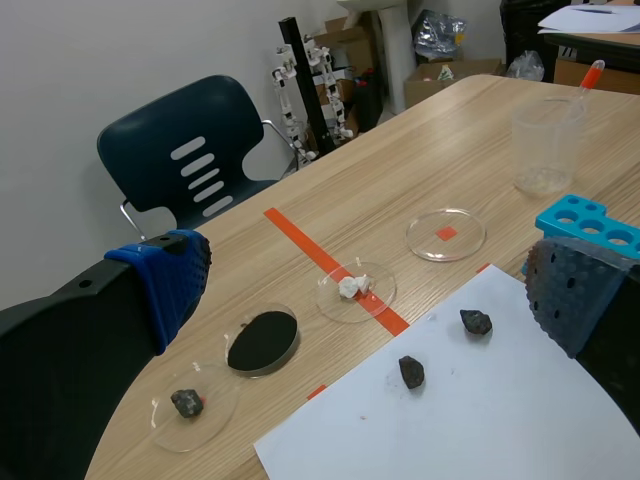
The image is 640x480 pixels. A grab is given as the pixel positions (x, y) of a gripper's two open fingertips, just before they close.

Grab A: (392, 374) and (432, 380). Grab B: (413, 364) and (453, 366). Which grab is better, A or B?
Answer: A

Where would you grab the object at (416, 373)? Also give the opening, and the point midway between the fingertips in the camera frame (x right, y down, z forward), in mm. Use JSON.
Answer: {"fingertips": [[391, 378], [436, 370]], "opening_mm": 41, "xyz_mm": [80, 113, 349]}

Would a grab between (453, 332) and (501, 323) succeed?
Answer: Yes

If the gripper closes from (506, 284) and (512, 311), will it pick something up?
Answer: No

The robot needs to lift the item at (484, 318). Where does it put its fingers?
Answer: [[474, 303], [475, 354]]

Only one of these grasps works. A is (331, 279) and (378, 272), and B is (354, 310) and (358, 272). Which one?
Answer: B

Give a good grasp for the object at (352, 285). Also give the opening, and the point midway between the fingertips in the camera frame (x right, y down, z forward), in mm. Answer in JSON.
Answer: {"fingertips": [[354, 313], [356, 270]], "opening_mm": 65, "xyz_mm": [36, 49, 445]}

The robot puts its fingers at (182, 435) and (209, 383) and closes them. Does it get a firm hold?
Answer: Yes

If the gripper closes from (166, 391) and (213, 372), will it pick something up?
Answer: No

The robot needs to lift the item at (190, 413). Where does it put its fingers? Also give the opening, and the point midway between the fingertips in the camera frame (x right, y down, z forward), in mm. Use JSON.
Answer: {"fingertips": [[174, 425], [209, 389]], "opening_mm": 45, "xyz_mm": [-129, 157, 384]}

